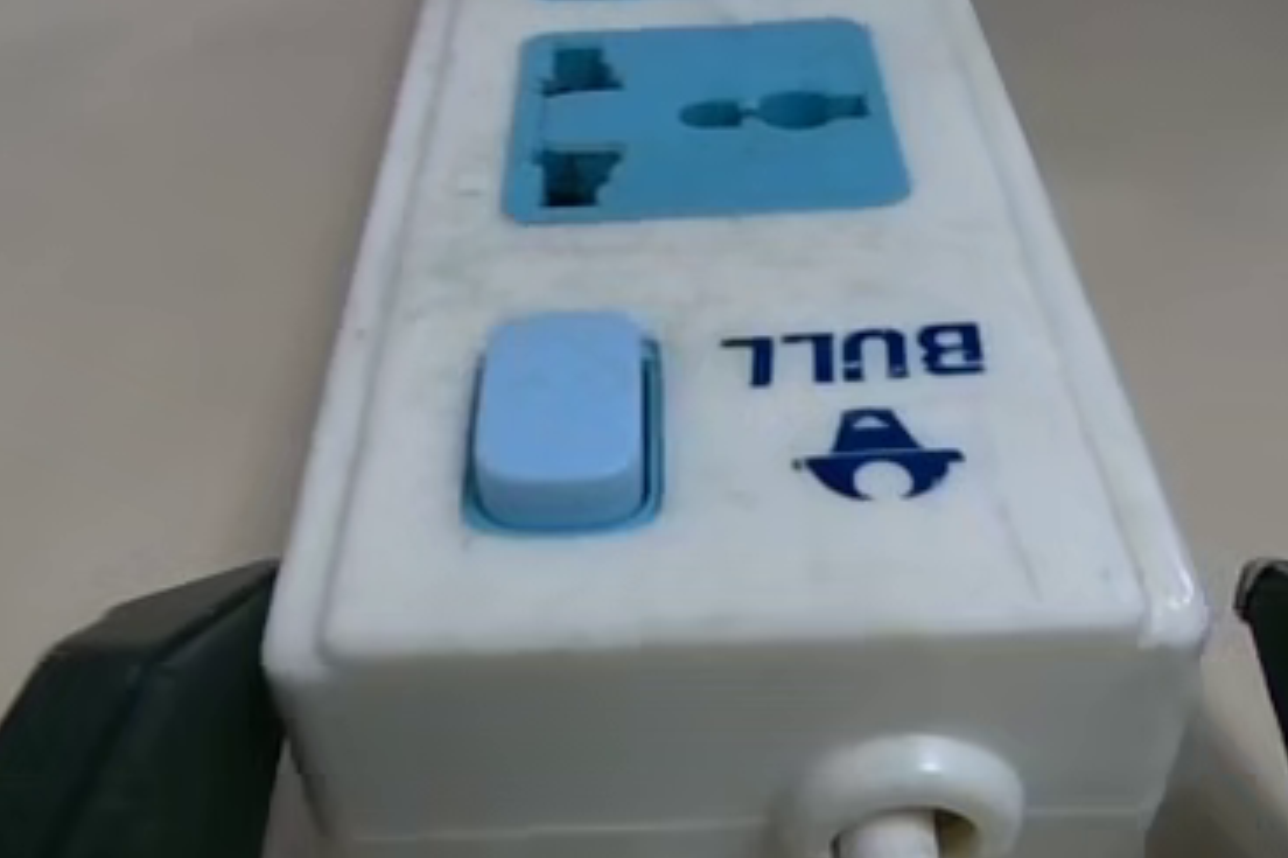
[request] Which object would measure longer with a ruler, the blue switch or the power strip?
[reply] power strip
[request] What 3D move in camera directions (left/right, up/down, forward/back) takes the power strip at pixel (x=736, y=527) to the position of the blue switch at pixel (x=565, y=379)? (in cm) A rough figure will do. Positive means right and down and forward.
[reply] [-1, -1, +0]
